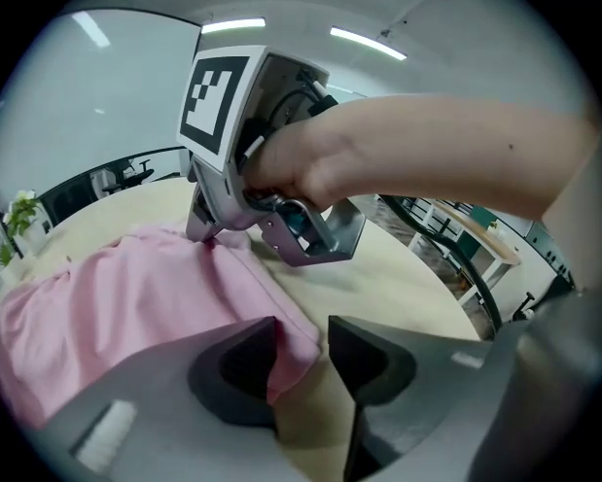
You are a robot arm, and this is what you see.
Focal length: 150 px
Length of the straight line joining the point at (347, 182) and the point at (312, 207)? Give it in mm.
32 mm.
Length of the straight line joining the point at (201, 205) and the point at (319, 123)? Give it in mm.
123 mm.
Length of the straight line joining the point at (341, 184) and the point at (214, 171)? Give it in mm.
91 mm.
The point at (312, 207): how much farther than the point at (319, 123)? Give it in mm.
29 mm.
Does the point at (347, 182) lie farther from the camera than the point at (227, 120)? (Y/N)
Y.
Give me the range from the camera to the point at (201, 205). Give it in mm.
124 mm.
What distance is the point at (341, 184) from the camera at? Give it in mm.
98 mm.
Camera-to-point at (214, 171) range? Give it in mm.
91 mm.
